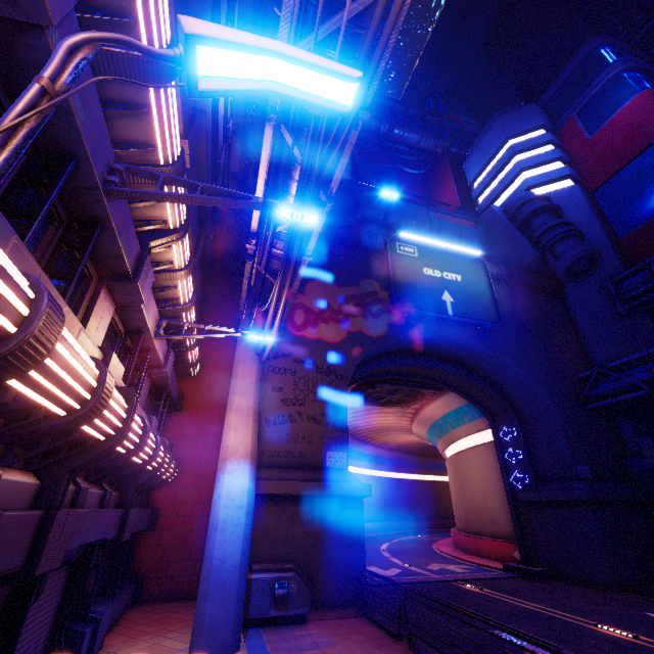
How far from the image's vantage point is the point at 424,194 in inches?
1748

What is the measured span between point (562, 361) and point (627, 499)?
8110 millimetres

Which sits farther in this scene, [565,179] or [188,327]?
[565,179]

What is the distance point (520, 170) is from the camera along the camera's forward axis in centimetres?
3120

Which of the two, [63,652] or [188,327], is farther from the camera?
[188,327]

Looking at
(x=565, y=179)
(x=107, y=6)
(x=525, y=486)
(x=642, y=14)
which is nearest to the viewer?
(x=107, y=6)

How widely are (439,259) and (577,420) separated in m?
12.8

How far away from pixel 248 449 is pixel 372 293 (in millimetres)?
11893

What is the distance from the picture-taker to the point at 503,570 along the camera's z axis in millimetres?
19375

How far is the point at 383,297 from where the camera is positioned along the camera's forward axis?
19.5 meters

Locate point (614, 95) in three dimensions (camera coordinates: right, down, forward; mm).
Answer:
(23848, -19188, 27109)

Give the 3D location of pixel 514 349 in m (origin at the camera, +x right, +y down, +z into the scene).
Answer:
(11.90, 1.46, 20.75)

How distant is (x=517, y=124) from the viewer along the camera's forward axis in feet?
110

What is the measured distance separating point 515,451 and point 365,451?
29.3 m

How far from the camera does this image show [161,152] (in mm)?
5980

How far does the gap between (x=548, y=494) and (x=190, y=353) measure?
2051cm

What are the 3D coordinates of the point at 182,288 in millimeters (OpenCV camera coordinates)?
(-4322, -1145, 9773)

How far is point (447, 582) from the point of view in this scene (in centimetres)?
1631

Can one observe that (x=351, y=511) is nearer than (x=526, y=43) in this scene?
Yes

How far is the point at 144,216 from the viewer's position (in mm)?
7090

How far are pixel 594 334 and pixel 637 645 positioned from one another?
1857 centimetres

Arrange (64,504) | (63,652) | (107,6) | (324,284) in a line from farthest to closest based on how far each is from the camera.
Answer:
(324,284) → (63,652) → (64,504) → (107,6)

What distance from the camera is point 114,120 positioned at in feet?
17.4
